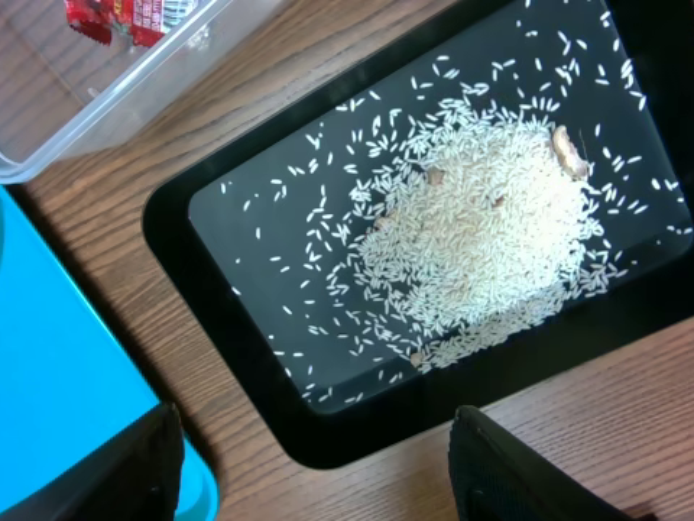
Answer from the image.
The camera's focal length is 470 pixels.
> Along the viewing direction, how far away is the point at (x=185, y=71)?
22.7cm
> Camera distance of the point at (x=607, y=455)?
31.8cm
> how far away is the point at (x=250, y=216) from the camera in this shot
27.4cm
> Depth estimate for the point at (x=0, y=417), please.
31.7cm
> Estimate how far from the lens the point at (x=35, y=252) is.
28.4cm
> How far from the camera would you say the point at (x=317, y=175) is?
26.7cm
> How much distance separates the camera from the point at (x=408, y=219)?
27.2cm
